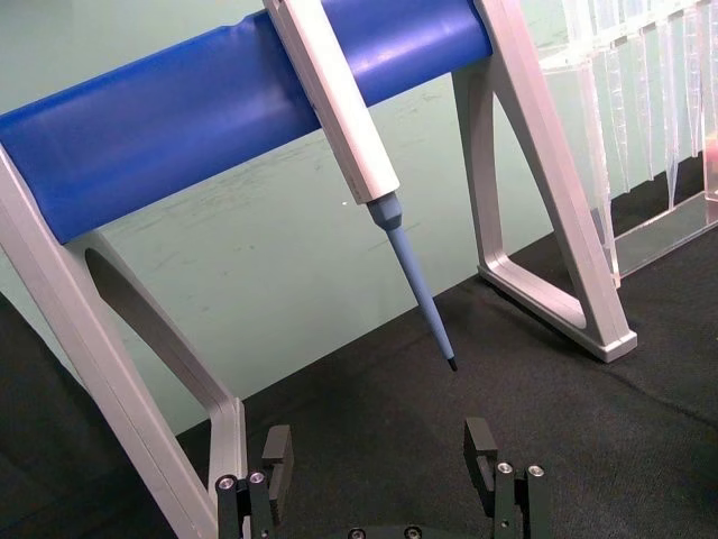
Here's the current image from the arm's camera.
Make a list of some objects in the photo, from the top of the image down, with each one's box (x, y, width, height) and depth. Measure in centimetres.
clear plastic tube: [563, 0, 57, 287], 33.0 cm
white pipette: [264, 0, 193, 371], 20.7 cm
clear plastic tube: [682, 6, 20, 151], 34.8 cm
clear plastic tube: [656, 17, 24, 193], 32.8 cm

